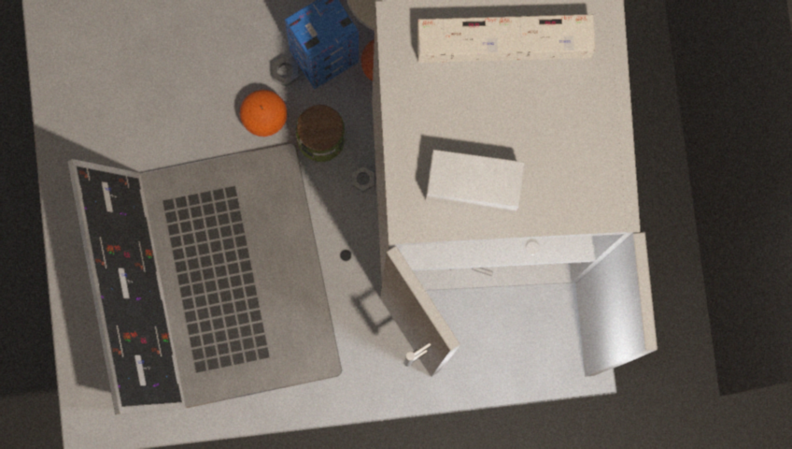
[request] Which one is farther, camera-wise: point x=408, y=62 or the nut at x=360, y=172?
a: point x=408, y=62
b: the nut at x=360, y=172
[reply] b
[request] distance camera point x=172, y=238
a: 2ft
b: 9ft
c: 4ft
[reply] b
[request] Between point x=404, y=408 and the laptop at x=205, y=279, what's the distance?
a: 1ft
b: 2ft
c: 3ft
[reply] a
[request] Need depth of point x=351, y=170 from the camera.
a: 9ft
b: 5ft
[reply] a
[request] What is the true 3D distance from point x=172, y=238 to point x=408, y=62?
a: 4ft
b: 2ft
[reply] b
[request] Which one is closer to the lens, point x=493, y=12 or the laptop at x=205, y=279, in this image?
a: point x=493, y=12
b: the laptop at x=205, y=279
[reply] a
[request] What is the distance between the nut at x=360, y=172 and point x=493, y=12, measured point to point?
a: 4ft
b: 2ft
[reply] b
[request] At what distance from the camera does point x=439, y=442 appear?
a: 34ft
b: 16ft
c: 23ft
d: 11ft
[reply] d
